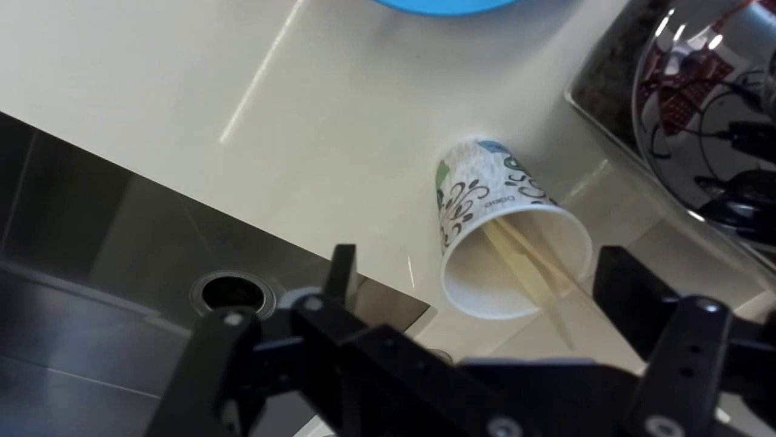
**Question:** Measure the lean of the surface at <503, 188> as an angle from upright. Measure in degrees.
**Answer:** about 7 deg

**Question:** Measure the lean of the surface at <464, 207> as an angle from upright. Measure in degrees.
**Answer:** about 9 deg

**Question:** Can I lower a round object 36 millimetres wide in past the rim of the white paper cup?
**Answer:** yes

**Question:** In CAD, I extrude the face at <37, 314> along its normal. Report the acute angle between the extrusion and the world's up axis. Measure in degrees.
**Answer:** about 3 deg

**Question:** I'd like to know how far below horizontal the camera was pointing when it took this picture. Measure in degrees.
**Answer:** about 53 deg

